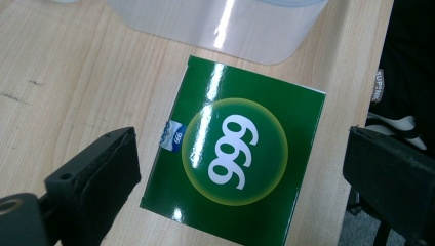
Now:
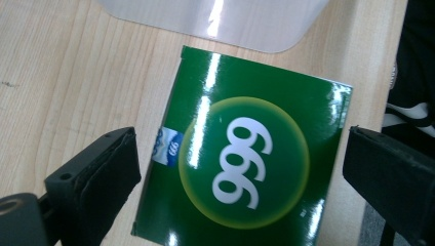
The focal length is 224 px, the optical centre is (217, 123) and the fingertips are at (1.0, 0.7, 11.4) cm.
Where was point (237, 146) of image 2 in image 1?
[230, 137]
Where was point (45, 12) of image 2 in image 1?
[71, 22]
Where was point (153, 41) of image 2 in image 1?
[163, 50]
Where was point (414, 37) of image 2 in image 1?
[400, 55]
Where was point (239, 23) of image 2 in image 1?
[240, 37]
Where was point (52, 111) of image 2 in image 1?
[72, 107]
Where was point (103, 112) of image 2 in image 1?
[116, 110]
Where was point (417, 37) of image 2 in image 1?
[401, 55]
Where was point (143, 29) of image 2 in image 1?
[155, 39]
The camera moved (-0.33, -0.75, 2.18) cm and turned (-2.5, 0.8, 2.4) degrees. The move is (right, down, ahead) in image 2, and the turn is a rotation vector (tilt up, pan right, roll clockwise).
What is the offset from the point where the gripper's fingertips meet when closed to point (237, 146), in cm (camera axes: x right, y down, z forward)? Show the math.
Same point in image 1: (230, 137)
Lens distortion: small
Without the rotation = (230, 137) rotated by (2.5, -0.8, -2.4) degrees = (227, 127)
Parallax in y = 127 - 146 = -19 px
Pixels from centre = 127 - 123 = 4 px
Depth = (focal length × move down - pixels from centre × move ahead) / parallax = (224 × (-0.75) - 4 × 2.18) / (-19) = (-168 - 8.72) / (-19) = -176.72 / (-19) = 9.3 cm
Right of the camera = (x - centre x) × depth / focal length = (237 - 217) × 9.3 / 224 = 0.8 cm
Down from the camera = (y - centre y) × depth / focal length = (146 - 123) × 9.3 / 224 = 1.0 cm
Offset = (right, down, depth) - fingertips = (0.8, 1.0, 9.3) - (1.0, 0.7, 11.4) = (-0.2, 0.3, -2.1) cm
Between the fingers? yes
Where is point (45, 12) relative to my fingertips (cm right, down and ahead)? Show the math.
Same point in image 1: (71, 22)
Lens distortion: small
Without the rotation = (71, 22) rotated by (2.5, -0.8, -2.4) degrees = (59, 15)
Parallax in x = 59 - 45 = 14 px
Pixels from centre = 59 - 217 = -158 px
Depth = (focal length × move right - pixels from centre × move ahead) / parallax = (224 × (-0.33) - (-158) × 2.18) / 14 = (-73.92 - (-344.44)) / 14 = 270.52 / 14 = 19.3 cm
Right of the camera ≈ -15.0 cm
Down from the camera ≈ -9.7 cm
Offset = (right, down, depth) - fingertips = (-15.0, -9.7, 19.3) - (1.0, 0.7, 11.4) = (-16.0, -10.4, 7.9) cm
Between the fingers? no
